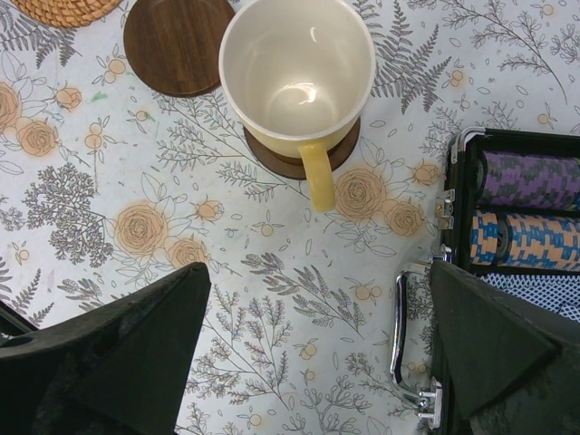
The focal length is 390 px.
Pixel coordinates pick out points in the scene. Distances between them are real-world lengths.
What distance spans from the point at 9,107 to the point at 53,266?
0.128m

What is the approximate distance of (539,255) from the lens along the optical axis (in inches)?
10.01

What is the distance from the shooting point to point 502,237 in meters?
0.258

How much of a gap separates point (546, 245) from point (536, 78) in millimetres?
143

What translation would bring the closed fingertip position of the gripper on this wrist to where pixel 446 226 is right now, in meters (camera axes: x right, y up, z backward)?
(0.100, 0.014, -0.122)

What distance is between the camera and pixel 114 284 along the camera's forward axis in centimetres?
31.3

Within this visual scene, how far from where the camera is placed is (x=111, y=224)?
0.314m

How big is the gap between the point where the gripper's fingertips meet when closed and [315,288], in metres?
0.161

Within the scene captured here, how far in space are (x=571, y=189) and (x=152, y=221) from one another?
306 millimetres

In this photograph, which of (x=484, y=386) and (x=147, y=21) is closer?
(x=484, y=386)

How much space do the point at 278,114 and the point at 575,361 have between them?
0.889 feet

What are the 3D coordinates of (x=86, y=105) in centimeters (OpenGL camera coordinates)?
(-15.7, 8.7, -31.7)

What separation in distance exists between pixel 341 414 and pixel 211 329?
0.399 ft

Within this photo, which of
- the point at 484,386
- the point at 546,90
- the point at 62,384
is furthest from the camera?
the point at 546,90

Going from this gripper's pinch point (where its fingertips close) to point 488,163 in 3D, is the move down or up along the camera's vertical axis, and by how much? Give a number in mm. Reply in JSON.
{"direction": "up", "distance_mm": 57}

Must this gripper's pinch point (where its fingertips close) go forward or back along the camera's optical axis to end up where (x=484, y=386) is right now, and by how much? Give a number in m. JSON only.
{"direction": "back", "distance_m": 0.052}

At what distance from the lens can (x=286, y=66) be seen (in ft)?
0.891

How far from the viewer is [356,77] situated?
0.227 metres

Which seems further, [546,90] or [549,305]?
[546,90]

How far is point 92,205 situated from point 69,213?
0.063 ft

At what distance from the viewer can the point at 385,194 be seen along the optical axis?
1.001 ft

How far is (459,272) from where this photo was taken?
12.2 centimetres

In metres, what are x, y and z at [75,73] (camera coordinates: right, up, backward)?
(-0.166, 0.112, -0.318)

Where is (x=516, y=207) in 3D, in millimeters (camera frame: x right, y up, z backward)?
(162, 7, -268)

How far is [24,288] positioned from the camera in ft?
1.035

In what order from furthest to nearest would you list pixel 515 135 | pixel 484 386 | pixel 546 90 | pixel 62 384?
pixel 546 90, pixel 515 135, pixel 484 386, pixel 62 384
